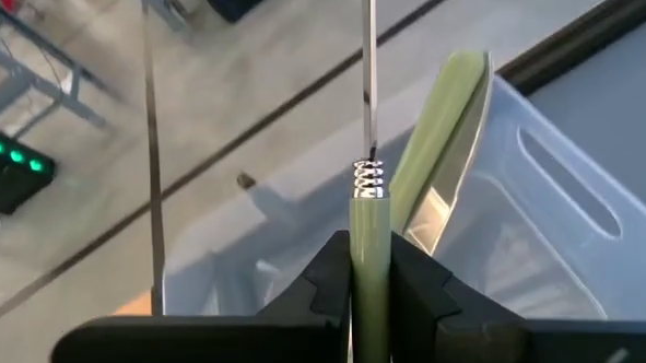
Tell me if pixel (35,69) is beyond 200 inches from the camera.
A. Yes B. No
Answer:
B
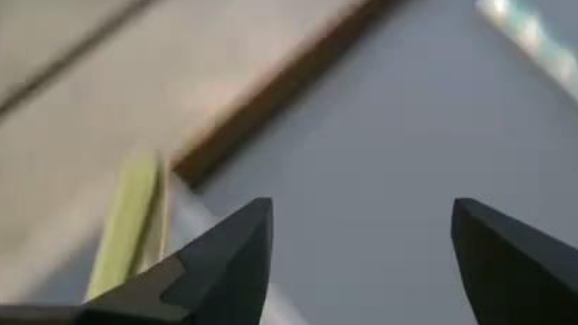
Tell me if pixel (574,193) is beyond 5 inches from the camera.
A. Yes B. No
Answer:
A
